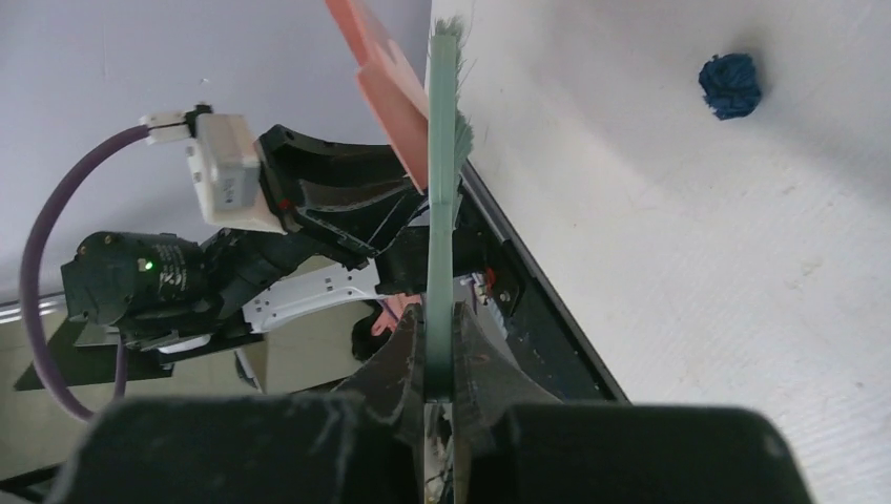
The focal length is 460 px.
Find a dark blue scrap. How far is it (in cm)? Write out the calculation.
Pixel: (728, 81)
Endpoints: (722, 57), (738, 117)
Span in pixels = √((738 - 722)² + (117 - 57)²) = 62 px
Real span ≈ 3.3 cm
Distance from the camera = focal length × real span / span in pixels = 460 × 3.3 / 62 = 24.5 cm
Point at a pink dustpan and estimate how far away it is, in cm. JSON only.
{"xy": [391, 86], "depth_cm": 20.8}
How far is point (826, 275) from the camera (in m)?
0.229
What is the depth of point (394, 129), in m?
0.221
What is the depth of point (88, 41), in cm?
53.8
